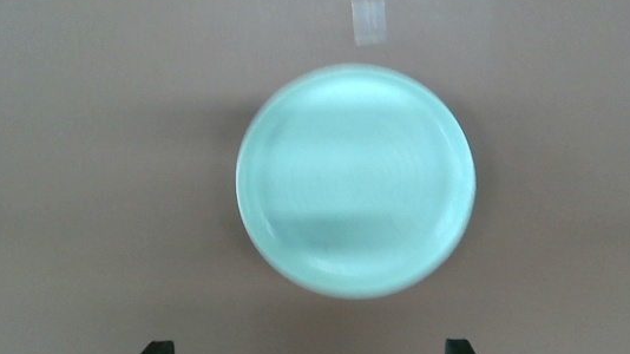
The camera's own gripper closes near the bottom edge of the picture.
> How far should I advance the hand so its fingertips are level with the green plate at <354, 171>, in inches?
roughly 8.2 inches
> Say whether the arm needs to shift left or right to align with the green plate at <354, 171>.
right
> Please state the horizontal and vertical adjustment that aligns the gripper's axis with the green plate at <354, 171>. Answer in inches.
right: 0.9 inches; up: 1.9 inches
